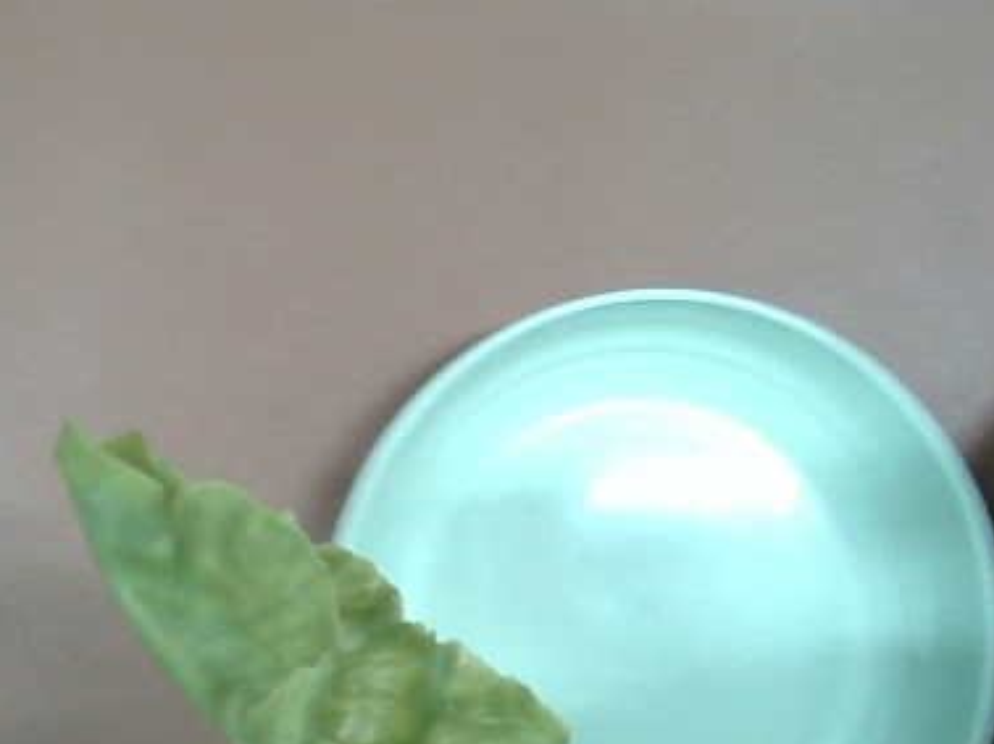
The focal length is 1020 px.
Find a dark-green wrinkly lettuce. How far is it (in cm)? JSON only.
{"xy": [280, 629], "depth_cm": 17.2}
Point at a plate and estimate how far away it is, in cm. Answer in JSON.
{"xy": [671, 503], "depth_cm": 30.8}
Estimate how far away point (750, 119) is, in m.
0.322
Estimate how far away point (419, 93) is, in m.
0.317
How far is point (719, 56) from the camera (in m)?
0.322
